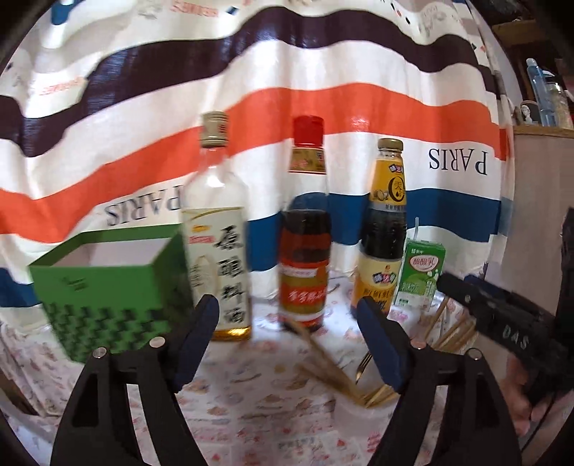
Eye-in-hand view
**For my lab report, what is the width of the red-capped bottle?**
Approx. 56 mm.

**which of the open green box and the chopsticks does the camera see from farther away**
The chopsticks.

**How far is the striped cloth at (323, 108) away from the open green box at (108, 287)?**
Approx. 300 mm.

**Tell me how far into the scene the striped cloth sits, measured from the camera.**
Approx. 239 mm.

**How far from the camera would you say the red-capped bottle is?**
Approx. 233 mm.

